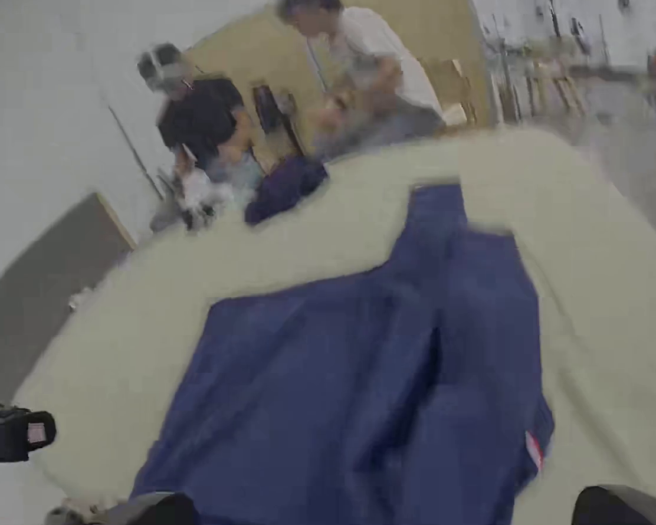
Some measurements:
Along the optical axis, what's the offset from pixel (119, 319) to pixel (550, 116)? I need it in centimeters.
Answer: about 176.7 centimetres
Between pixel (296, 112) and pixel (128, 469), which is further from where the shot was taken?
Answer: pixel (296, 112)
How far does pixel (162, 297) lie from the point of view of this shot? I need it in centimeters.
Answer: about 84.5 centimetres
